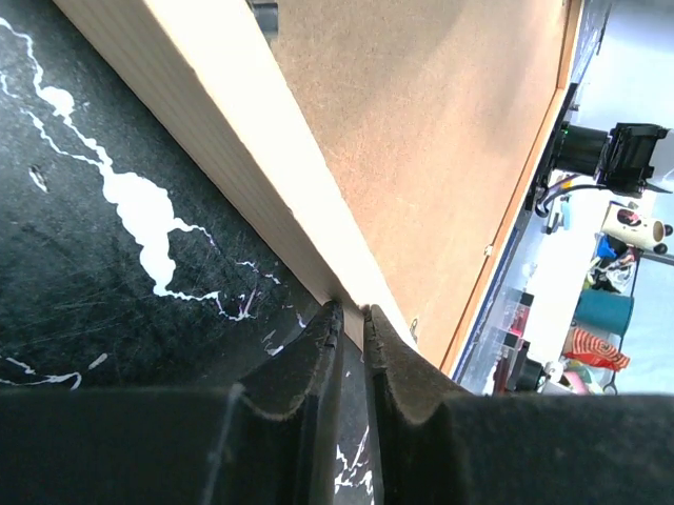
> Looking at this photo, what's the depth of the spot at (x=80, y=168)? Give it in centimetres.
7.4 cm
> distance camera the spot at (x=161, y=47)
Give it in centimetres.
6.3 cm
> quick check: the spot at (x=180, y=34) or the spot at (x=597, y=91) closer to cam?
the spot at (x=180, y=34)
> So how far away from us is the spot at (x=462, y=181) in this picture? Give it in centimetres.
25.2 cm
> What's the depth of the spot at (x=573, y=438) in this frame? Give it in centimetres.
3.0 cm
